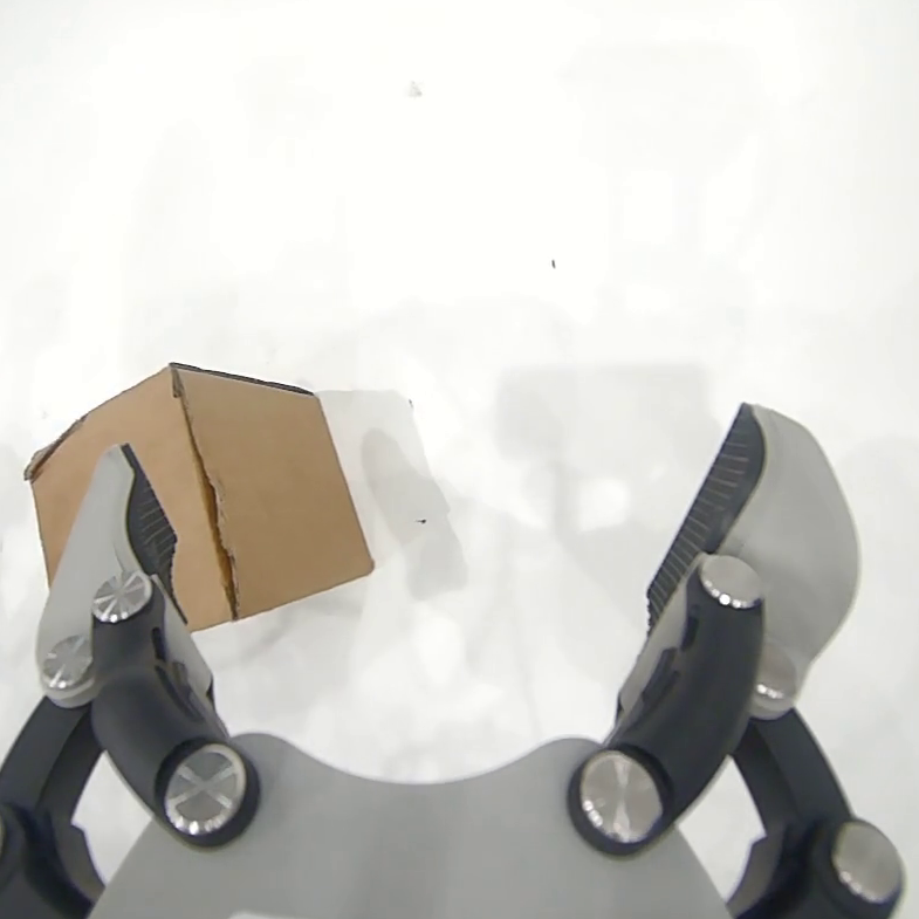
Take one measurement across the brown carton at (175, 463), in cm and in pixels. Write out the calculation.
True size ≈ 7.8 cm
Edges: (148, 378), (227, 620)
Size in the image = sqrt((227 - 148)^2 + (620 - 378)^2) = 255 px
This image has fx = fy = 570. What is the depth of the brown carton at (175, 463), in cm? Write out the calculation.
Distance from the camera = focal length * true size / size in the image = 570 * 7.8 / 255 = 17.4 cm
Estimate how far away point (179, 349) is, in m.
0.288
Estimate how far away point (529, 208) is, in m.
0.217
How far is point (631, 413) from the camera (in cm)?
19.4
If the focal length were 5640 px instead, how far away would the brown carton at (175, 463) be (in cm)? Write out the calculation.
Distance from the camera = focal length * true size / size in the image = 5640 * 7.8 / 255 = 172.5 cm
